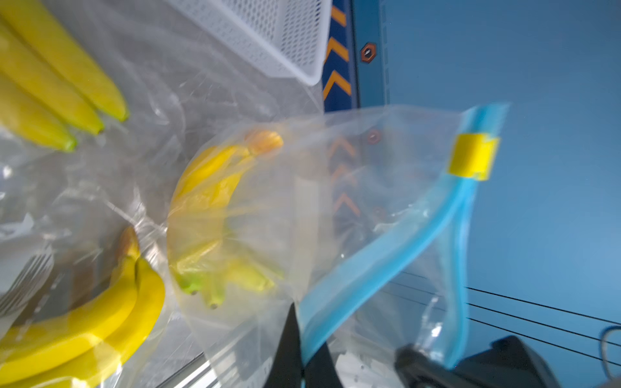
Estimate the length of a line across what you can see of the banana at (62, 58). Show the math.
Actual span ~ 3.4 cm
Endpoints: (53, 68), (78, 44)
Span in the image = sqrt((78 - 53)**2 + (68 - 44)**2) = 35 px
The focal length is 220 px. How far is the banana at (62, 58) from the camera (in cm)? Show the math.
Distance from the camera = focal length * actual span / span in the image = 220 * 3.4 / 35 = 21.4 cm
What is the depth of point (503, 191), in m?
0.43
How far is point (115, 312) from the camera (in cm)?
20.5
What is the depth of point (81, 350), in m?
0.19
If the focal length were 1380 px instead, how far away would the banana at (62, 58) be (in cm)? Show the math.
Distance from the camera = focal length * actual span / span in the image = 1380 * 3.4 / 35 = 134.1 cm
